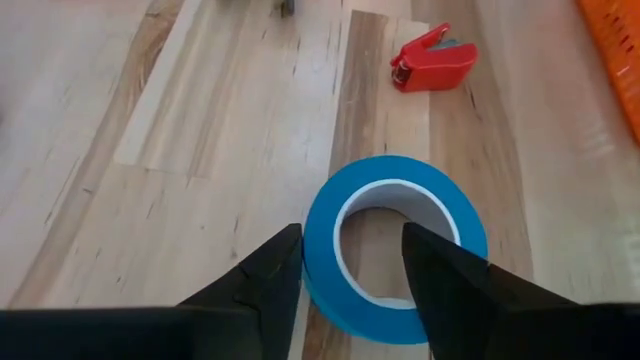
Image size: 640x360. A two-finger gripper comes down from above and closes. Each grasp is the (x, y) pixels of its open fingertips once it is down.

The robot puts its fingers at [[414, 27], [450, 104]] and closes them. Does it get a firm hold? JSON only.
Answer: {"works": true}

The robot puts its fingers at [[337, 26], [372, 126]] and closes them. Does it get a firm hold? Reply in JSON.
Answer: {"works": false, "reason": "misses"}

